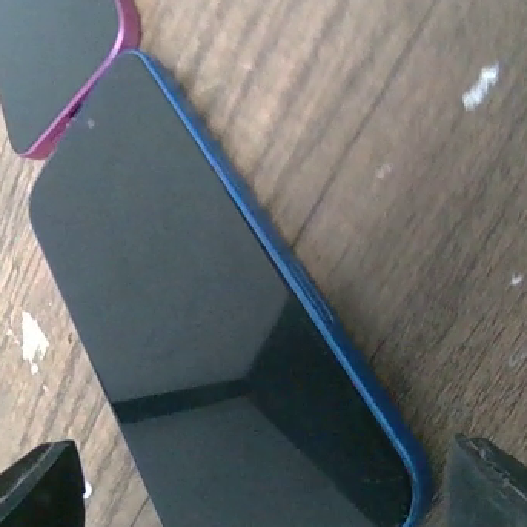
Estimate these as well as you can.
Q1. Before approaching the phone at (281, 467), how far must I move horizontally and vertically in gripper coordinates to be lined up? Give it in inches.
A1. 0.2 inches to the right and 1.0 inches down

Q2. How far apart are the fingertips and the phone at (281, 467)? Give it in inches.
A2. approximately 1.5 inches

